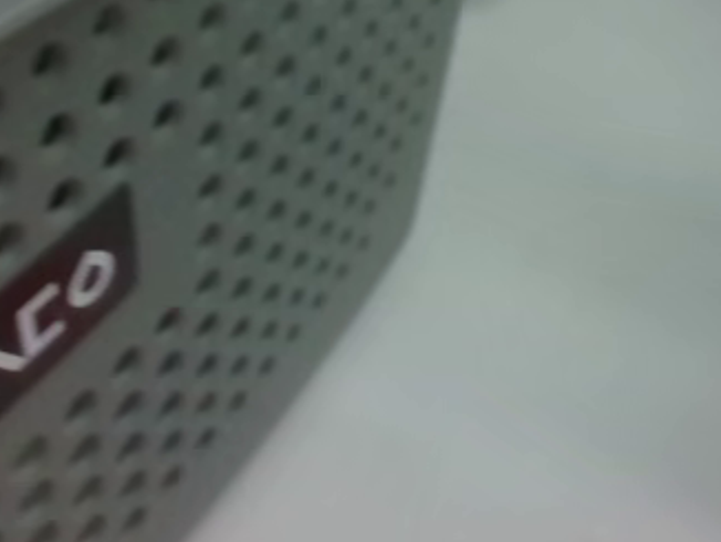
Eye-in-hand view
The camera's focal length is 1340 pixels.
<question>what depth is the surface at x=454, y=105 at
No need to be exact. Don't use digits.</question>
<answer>thirty-nine centimetres</answer>
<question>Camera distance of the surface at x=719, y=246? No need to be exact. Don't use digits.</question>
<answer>thirty-six centimetres</answer>
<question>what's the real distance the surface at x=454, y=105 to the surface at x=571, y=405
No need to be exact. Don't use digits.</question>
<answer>eleven centimetres</answer>
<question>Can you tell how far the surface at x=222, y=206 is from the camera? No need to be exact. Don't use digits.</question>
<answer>twenty-one centimetres</answer>
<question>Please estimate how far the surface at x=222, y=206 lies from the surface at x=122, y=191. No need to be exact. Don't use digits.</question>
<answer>three centimetres</answer>
